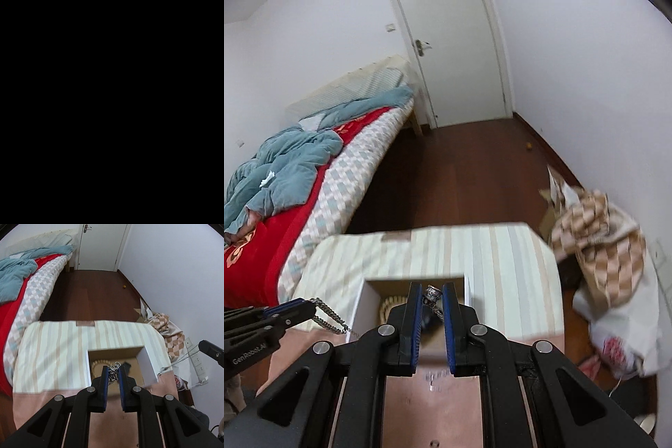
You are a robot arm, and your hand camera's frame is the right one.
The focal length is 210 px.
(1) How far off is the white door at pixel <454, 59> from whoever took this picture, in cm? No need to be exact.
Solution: 164cm
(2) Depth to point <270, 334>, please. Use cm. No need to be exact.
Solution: 9cm
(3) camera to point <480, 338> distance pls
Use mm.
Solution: 70mm
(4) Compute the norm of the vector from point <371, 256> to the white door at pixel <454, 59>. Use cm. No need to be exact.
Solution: 210cm
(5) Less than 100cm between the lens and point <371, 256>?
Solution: yep
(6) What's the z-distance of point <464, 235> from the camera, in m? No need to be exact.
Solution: 0.45m
